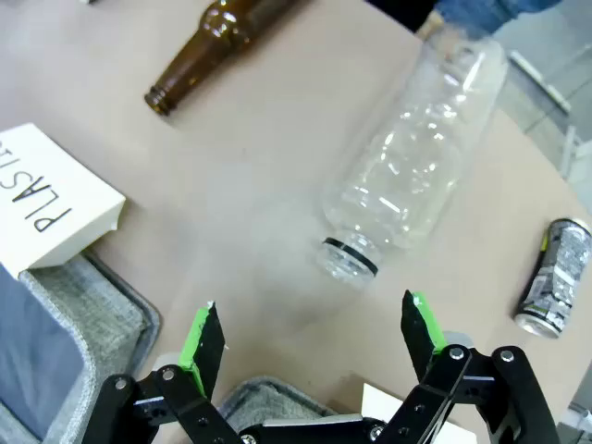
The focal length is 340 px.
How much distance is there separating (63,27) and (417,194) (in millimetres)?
396

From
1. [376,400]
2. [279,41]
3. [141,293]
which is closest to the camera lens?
[376,400]

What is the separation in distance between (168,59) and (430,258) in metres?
0.285

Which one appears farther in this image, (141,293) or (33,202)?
(141,293)

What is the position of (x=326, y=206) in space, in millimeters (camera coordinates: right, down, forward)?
(24, -17, 261)

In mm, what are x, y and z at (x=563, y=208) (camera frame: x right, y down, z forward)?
(301, -22, 294)

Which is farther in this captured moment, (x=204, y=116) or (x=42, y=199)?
(x=204, y=116)

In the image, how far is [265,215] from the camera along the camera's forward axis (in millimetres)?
255

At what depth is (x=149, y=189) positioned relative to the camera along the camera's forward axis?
0.246 metres

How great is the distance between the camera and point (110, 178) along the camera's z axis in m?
0.243

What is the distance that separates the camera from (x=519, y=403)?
6.9cm

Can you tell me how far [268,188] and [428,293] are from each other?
157 millimetres

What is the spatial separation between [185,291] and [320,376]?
124 millimetres

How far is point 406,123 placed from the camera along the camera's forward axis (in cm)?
27.7

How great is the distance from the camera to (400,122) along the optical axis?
0.276 m

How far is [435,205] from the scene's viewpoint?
10.72 inches

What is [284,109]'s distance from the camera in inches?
10.43

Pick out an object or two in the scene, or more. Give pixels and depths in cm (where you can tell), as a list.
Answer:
- large clear bottle (412, 157)
- brown glass bottle (214, 42)
- dark grey-silver can (554, 278): 23.9 cm
